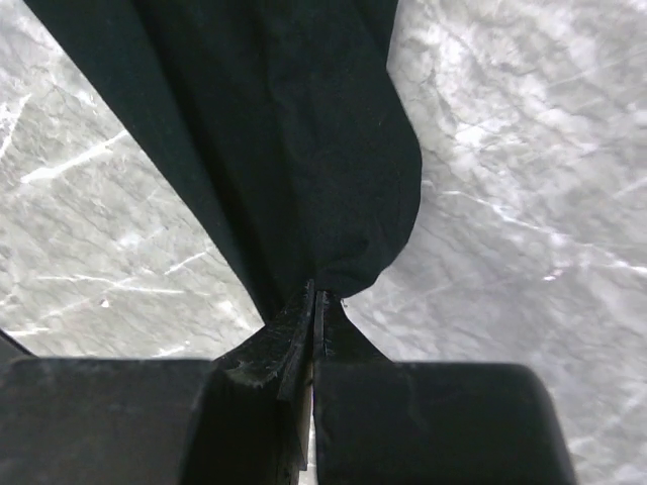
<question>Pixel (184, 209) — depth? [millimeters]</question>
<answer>218 millimetres</answer>
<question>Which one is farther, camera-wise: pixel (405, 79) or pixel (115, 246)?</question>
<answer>Pixel (115, 246)</answer>
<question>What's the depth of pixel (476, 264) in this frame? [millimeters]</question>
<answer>211 millimetres</answer>
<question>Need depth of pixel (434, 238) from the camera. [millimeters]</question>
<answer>209 millimetres</answer>
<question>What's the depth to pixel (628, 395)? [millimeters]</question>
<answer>230 millimetres</answer>
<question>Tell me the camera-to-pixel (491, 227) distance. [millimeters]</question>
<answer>204 millimetres</answer>
